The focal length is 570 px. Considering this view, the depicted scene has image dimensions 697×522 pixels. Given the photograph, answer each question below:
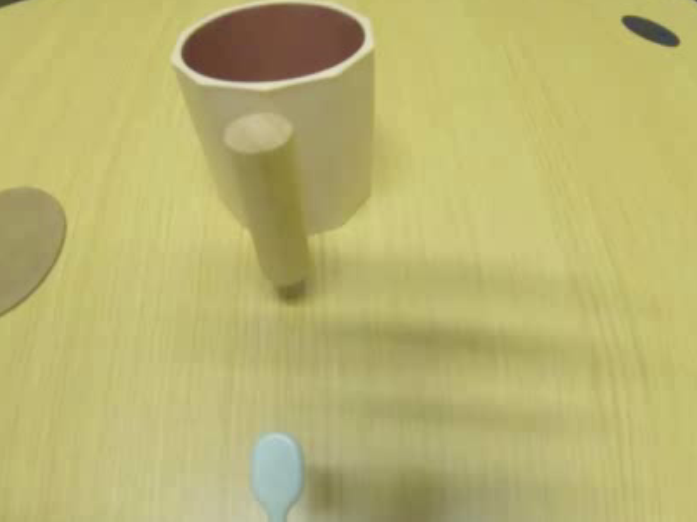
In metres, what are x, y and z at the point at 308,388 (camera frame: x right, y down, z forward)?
(-0.014, 0.053, 0.207)

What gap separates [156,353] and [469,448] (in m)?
0.129

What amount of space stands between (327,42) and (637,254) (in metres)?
0.172

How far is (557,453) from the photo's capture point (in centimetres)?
18.9

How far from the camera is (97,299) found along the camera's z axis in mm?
236

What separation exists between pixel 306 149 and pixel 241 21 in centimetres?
7.9

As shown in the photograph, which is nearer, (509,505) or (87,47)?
(509,505)

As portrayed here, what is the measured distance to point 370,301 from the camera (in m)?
0.231

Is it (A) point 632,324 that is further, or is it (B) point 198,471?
(A) point 632,324

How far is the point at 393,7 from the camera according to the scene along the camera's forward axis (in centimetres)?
40.2

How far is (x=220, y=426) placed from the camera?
19.7 centimetres

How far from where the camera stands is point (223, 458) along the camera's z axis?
0.189 m

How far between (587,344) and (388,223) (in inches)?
4.07

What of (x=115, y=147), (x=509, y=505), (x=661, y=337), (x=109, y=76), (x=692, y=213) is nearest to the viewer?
(x=509, y=505)

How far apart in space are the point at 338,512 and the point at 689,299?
0.628ft

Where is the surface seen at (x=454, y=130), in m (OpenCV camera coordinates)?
(0.057, -0.082, 0.300)

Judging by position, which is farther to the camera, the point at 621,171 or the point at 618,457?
the point at 621,171

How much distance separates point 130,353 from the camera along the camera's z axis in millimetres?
218

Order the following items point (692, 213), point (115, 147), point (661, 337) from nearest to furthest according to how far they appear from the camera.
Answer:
1. point (661, 337)
2. point (692, 213)
3. point (115, 147)

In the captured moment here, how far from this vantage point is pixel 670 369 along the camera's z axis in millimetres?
211

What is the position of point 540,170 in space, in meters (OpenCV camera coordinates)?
(0.098, -0.058, 0.282)

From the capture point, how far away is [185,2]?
431 mm

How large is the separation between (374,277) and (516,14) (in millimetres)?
313
